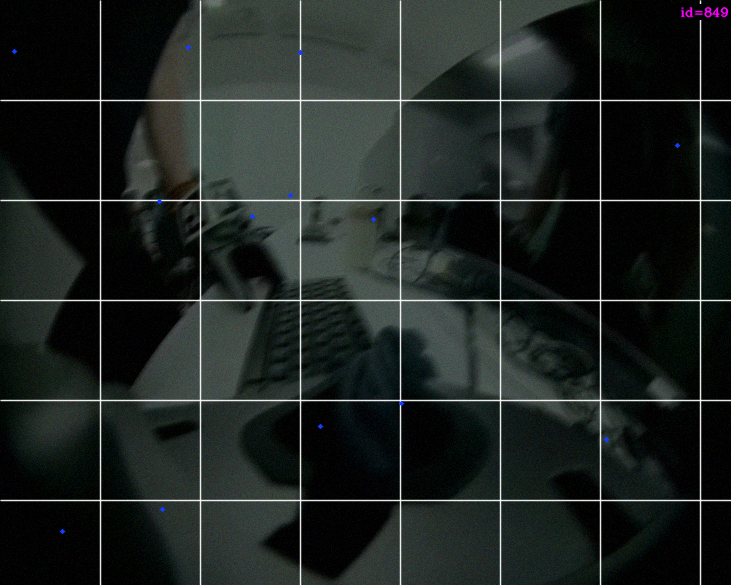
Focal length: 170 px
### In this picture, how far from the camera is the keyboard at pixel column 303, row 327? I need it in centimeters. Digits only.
19

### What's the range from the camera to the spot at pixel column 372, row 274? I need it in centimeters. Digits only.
43

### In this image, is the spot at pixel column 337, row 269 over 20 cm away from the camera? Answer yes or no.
Yes

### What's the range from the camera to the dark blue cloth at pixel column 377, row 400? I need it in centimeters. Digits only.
9

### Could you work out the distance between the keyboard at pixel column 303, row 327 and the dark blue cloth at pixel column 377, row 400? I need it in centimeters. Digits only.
12

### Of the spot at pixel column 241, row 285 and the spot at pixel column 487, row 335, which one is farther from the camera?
spot at pixel column 487, row 335

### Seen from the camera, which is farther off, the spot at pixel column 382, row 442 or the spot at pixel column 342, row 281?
spot at pixel column 342, row 281

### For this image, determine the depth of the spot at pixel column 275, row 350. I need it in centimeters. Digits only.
15

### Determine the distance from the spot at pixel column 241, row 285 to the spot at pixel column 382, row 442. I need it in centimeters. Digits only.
24

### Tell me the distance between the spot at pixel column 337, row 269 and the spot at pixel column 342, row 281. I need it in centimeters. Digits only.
14

